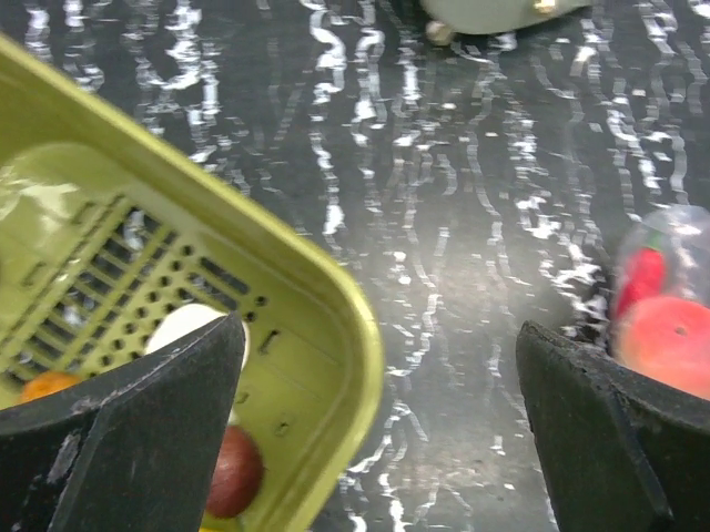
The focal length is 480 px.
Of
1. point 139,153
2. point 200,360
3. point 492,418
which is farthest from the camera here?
point 492,418

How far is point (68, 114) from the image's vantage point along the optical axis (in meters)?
0.35

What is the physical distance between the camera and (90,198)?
420 mm

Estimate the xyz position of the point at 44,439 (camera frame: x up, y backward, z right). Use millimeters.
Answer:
(-24, -67, -42)

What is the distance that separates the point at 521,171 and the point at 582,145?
2.58 inches

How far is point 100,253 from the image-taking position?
1.354ft

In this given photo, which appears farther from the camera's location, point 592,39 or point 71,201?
point 592,39

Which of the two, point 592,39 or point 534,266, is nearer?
point 534,266

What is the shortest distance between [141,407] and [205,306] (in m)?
0.30

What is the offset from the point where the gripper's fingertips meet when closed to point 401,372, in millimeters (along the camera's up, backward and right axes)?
(-72, -261, 33)

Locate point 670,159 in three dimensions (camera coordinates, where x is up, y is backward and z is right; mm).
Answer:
(102, -435, 300)

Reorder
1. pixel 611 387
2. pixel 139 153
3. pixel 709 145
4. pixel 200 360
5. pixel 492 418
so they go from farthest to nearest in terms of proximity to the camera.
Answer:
pixel 709 145 > pixel 492 418 > pixel 139 153 > pixel 200 360 > pixel 611 387

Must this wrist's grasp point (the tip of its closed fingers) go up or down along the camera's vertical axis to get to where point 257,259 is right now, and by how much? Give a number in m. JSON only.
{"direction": "up", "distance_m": 0.025}

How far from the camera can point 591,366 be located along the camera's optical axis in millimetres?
99

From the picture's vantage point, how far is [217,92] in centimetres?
45.8

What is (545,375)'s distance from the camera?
0.385ft

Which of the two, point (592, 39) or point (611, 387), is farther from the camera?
point (592, 39)

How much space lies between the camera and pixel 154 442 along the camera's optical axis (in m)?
0.10

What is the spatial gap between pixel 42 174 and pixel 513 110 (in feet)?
1.39

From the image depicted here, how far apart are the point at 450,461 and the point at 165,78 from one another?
0.43 meters

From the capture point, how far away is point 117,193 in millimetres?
420

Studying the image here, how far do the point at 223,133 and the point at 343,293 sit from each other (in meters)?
0.27

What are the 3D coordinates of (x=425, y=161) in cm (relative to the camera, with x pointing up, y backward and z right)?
(9.7, -44.1, 6.6)

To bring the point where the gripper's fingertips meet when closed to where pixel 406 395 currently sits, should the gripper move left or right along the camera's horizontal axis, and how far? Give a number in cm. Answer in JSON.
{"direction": "right", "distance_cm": 3.7}

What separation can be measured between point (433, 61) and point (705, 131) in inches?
10.67

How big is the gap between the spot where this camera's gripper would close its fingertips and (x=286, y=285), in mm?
262

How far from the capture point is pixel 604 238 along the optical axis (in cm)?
42.4
